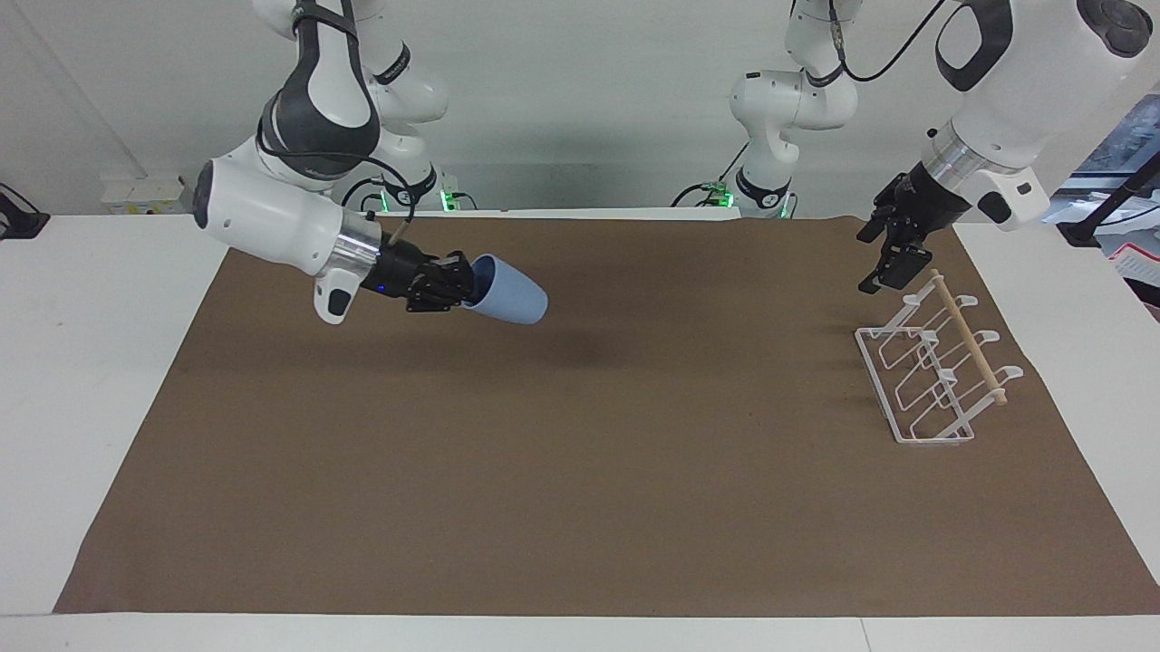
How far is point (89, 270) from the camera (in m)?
1.13
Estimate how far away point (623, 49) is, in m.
1.57
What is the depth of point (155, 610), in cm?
77.4
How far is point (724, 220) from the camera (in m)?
1.25
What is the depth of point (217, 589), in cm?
79.4
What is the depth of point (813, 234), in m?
1.22
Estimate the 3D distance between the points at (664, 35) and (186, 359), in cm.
139.2
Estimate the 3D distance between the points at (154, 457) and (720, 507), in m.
0.91
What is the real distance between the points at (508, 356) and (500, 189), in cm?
108.4
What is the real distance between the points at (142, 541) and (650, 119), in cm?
160.4
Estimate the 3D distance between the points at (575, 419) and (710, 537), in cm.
28.5
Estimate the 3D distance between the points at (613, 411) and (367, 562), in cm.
44.6
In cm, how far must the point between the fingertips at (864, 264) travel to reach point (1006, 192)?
20.6
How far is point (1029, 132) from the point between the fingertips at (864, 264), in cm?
25.2
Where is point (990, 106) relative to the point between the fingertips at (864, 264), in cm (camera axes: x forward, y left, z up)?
-22.0, -0.6, 12.4
